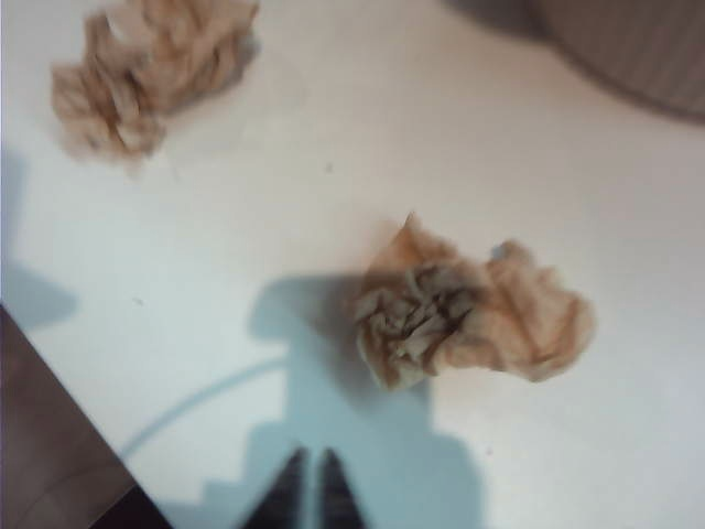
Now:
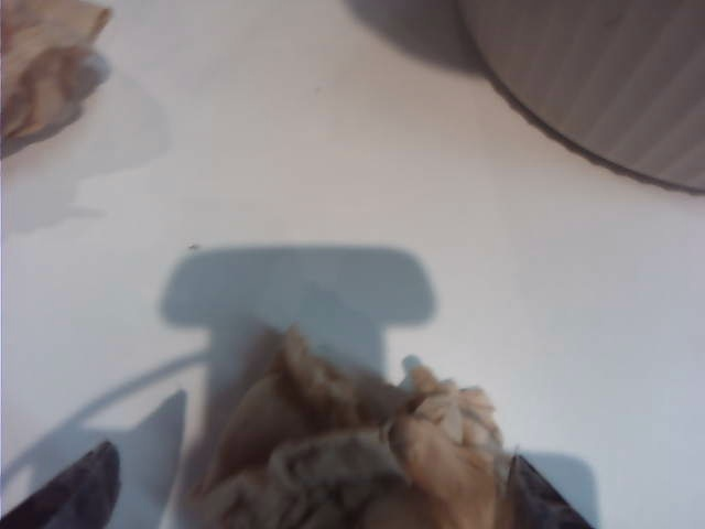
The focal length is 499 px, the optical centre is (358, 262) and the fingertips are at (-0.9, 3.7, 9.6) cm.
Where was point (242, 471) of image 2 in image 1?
[382, 287]
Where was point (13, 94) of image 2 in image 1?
[206, 61]
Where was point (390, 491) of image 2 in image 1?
[484, 305]
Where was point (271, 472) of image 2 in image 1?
[404, 282]
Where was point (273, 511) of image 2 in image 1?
[402, 314]
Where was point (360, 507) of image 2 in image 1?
[463, 314]
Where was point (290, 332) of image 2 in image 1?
[410, 216]
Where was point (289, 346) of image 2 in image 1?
[410, 223]
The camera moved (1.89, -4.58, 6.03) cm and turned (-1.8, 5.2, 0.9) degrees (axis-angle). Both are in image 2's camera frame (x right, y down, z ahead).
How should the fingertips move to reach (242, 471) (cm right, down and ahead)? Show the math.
Match in image 1: (382, 287)
Lens distortion: small
Without the rotation = (382, 287) rotated by (1.8, -5.2, -0.9) degrees = (337, 271)
Disparity in y = 271 - 471 = -200 px
Pixels from centre = 271 - 262 = 9 px
Depth = (focal length * move down - pixels from centre * move ahead) / disparity = (499 * (-4.58) - 9 * 6.03) / (-200) = (-2285.42 - 54.27) / (-200) = -2339.69 / (-200) = 11.7 cm
Right of the camera = (x - centre x) * depth / focal length = (242 - 358) * 11.7 / 499 = -2.7 cm
Down from the camera = (y - centre y) * depth / focal length = (471 - 262) * 11.7 / 499 = 4.9 cm
From the fingertips = (right, down, depth) - fingertips = (-2.7, 4.9, 11.7) - (-0.9, 3.7, 9.6) = (-1.8, 1.2, 2.1) cm
Between the fingers? no
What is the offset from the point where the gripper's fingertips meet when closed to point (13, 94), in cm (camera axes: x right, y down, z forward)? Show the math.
Match in image 1: (206, 61)
Lens distortion: small
Without the rotation = (206, 61) rotated by (1.8, -5.2, -0.9) degrees = (149, 38)
Disparity in x = 149 - 13 = 136 px
Pixels from centre = 149 - 358 = -209 px
Depth = (focal length * move right - pixels from centre * move ahead) / disparity = (499 * 1.89 - (-209) * 6.03) / 136 = (943.11 - (-1260.27)) / 136 = 2203.38 / 136 = 16.2 cm
Right of the camera = (x - centre x) * depth / focal length = (13 - 358) * 16.2 / 499 = -11.2 cm
Down from the camera = (y - centre y) * depth / focal length = (94 - 262) * 16.2 / 499 = -5.5 cm
From the fingertips = (right, down, depth) - fingertips = (-11.2, -5.5, 16.2) - (-0.9, 3.7, 9.6) = (-10.3, -9.2, 6.6) cm
Between the fingers? no
